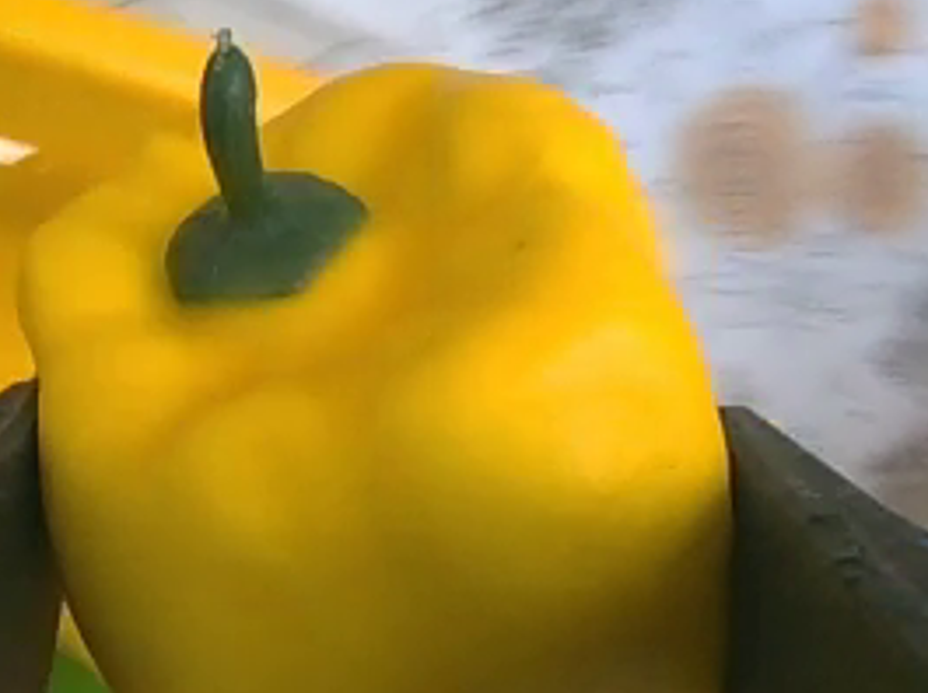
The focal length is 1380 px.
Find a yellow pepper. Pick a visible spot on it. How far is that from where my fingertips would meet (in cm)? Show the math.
Where the fingertips would meet: at (390, 431), depth ≈ 14.9 cm
Yellow pepper: at (386, 453), depth ≈ 11.3 cm
Ahead = object depth - fingertip depth = 11.3 - 14.9 = -3.6 cm
Right of the fingertips ≈ 0.0 cm
Down from the fingertips ≈ -0.3 cm
Total distance = √(ahead² + right² + down²) = √((-3.6)² + 0.0² + (-0.3)²) = 3.6 cm
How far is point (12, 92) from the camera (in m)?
0.262
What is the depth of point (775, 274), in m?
0.334
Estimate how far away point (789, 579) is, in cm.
11.2
